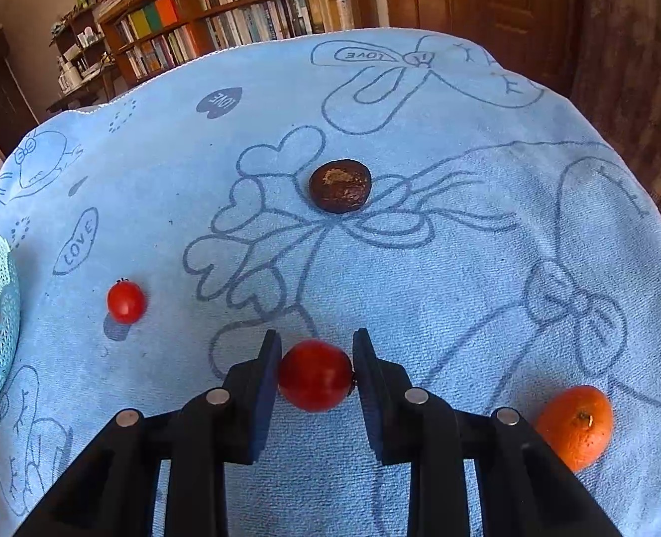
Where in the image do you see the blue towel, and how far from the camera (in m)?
(419,256), 0.168 m

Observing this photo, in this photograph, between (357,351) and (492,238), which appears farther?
(492,238)

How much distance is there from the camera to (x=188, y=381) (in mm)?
143

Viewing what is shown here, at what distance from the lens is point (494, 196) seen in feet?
0.59

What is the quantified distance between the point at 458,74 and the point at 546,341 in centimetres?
29.6

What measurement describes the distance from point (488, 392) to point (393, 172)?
154mm

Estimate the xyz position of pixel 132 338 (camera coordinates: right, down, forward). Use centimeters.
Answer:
(-12.5, 4.6, 16.2)

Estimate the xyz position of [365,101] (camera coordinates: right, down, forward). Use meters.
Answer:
(0.035, -0.159, 0.261)

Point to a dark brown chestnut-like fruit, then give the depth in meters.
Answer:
[341, 186], 0.178 meters

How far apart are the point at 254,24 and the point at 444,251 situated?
141.7 centimetres

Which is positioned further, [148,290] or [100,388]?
[148,290]

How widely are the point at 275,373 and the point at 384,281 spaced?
8.3 centimetres

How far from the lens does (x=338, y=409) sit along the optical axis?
0.13 metres

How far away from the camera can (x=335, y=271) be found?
6.64 inches

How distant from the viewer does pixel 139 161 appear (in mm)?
275

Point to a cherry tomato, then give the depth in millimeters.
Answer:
(315,374), 100 millimeters

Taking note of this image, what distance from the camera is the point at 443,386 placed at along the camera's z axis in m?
0.13

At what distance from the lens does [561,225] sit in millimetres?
153

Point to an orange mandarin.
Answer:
(575, 425)

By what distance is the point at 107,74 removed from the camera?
1294mm

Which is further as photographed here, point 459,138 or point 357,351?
point 459,138
